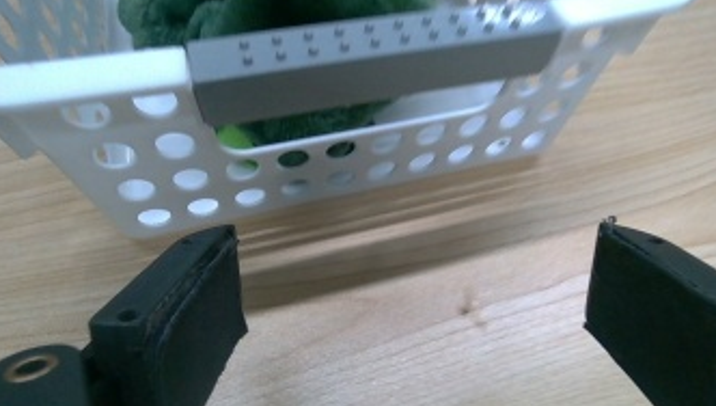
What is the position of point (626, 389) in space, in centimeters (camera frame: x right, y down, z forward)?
(8.0, 5.6, 13.5)

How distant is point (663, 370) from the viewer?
7.6 cm

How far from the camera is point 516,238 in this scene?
0.159 metres

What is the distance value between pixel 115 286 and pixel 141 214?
0.025 metres

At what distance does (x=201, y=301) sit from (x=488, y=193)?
4.61 inches

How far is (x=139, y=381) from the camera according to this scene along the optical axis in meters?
0.063

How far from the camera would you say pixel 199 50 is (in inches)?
3.57

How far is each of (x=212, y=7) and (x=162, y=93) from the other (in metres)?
0.088

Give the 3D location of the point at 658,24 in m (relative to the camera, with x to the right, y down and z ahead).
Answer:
(0.149, -0.088, 0.231)

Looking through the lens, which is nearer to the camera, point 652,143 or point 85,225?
point 85,225

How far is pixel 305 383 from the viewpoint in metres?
0.131

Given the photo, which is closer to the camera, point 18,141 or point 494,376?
point 18,141

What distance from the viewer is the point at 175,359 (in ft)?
0.227

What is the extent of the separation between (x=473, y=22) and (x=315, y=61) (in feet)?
0.117

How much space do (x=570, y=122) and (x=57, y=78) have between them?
0.577 ft

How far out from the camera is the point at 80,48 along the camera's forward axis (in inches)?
6.74

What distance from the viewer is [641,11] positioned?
4.22 inches

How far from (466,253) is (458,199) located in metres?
0.020

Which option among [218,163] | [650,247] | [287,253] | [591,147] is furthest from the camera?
[591,147]

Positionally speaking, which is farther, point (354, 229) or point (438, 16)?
point (354, 229)

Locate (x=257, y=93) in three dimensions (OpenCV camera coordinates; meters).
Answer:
(-0.020, -0.021, 0.093)

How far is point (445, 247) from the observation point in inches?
6.20

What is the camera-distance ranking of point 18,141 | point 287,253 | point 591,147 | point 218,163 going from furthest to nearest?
point 591,147, point 287,253, point 218,163, point 18,141
